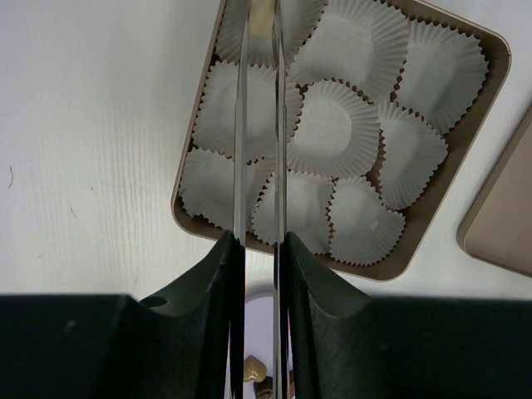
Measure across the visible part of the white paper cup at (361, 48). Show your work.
Physical size ≈ 6.6 cm
Opposite edges: (311, 35), (404, 59)
Size in pixels = √((404 - 311)² + (59 - 35)²) = 96 px
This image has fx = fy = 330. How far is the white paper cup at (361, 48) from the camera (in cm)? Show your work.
Distance from the camera = focal length × physical size / size in pixels = 330 × 6.6 / 96 = 22.7 cm
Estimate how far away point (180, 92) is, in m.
0.249
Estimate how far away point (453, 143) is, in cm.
23.8
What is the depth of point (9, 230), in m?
0.278
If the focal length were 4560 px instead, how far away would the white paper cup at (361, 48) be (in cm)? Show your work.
Distance from the camera = focal length × physical size / size in pixels = 4560 × 6.6 / 96 = 313.5 cm
